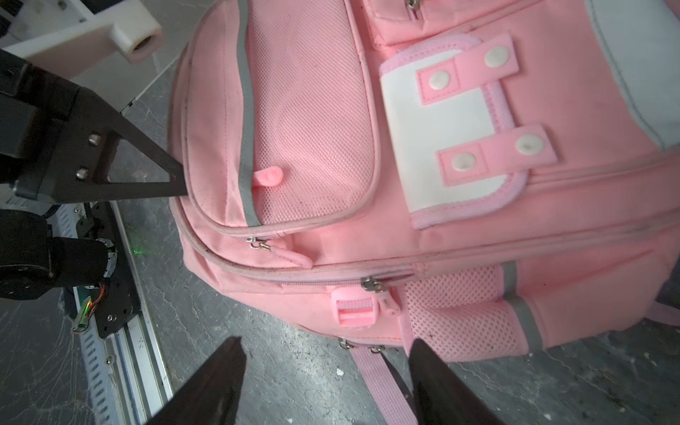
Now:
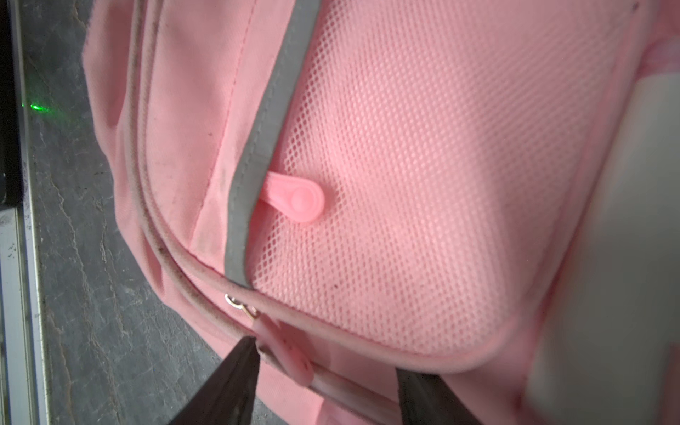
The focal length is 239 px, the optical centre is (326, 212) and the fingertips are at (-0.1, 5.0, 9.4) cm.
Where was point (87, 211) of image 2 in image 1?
[179, 292]
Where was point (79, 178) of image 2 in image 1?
[170, 276]
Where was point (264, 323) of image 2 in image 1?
[277, 248]
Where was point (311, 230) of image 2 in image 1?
[282, 188]
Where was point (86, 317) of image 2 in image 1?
[196, 361]
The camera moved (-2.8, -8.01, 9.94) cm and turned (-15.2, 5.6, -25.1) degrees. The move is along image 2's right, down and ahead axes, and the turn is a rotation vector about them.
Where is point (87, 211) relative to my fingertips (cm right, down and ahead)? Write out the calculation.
Match in image 1: (179, 292)
Lens distortion: small, but non-square pixels can throw off triangulation
Estimated depth ≈ 20.9 cm
Right of the camera = (x - centre x) × depth / focal length = (87 - 326) × 20.9 / 239 = -20.9 cm
Down from the camera = (y - centre y) × depth / focal length = (211 - 212) × 20.9 / 239 = -0.1 cm
Offset = (right, down, depth) - fingertips = (-20.9, -0.1, 20.9) - (-0.1, 5.0, 9.4) = (-20.8, -5.1, 11.5) cm
Between the fingers? no
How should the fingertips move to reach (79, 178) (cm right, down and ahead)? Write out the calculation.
Match in image 1: (170, 276)
Lens distortion: small
Without the rotation = (170, 276) rotated by (15.2, -5.6, 25.1) degrees = (135, 133)
Shift in x = 135 - 79 = 56 px
Pixels from centre = 135 - 326 = -191 px
Depth = (focal length × move right - pixels from centre × move ahead) / shift = (239 × (-2.8) - (-191) × 9.94) / 56 = (-669.2 - (-1898.54)) / 56 = 1229.34 / 56 = 22.0 cm
Right of the camera ≈ -22.8 cm
Down from the camera ≈ -2.9 cm
Offset = (right, down, depth) - fingertips = (-22.8, -2.9, 22.0) - (-0.1, 5.0, 9.4) = (-22.7, -7.9, 12.6) cm
Between the fingers? no
